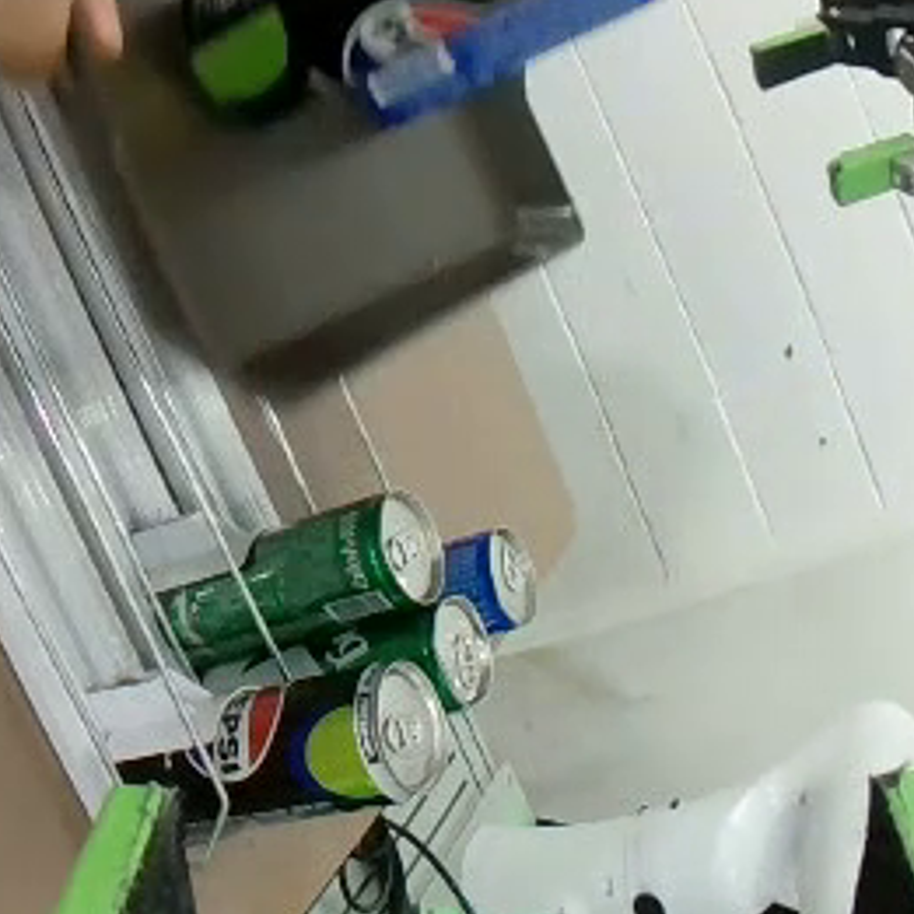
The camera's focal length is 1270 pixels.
width of the can at (358, 562) in scene: 4.5 cm
the can at (358, 562) size along longest axis: 12.8 cm
